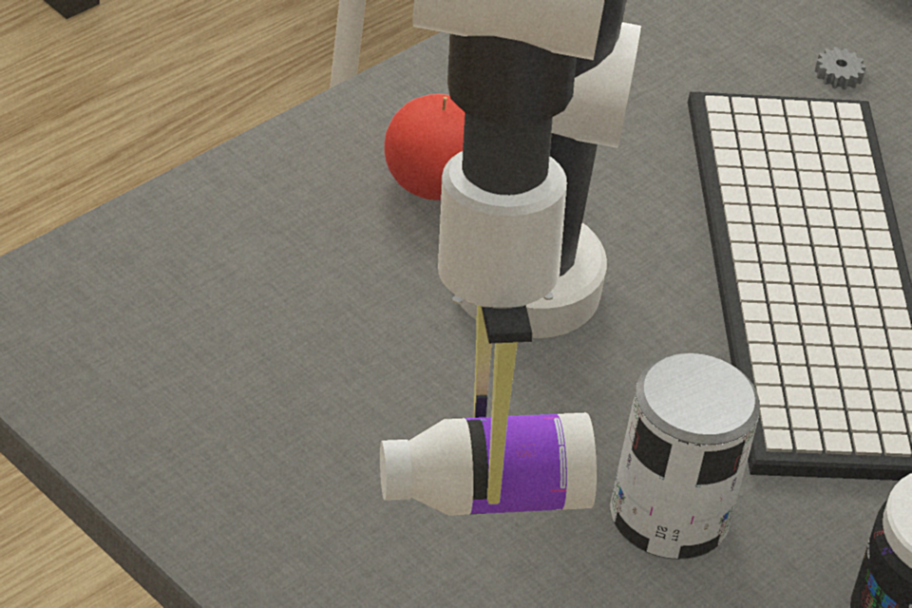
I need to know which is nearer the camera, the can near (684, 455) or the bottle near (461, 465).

bottle

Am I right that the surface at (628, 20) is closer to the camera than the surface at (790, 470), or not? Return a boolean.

false

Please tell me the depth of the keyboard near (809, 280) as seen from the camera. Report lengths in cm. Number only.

197

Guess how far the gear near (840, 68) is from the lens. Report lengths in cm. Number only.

215

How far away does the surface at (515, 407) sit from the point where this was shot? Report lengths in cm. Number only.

188

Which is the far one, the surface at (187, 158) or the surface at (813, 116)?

surface at (187, 158)

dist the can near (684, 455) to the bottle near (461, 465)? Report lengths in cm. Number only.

28

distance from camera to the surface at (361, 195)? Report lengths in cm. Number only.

201

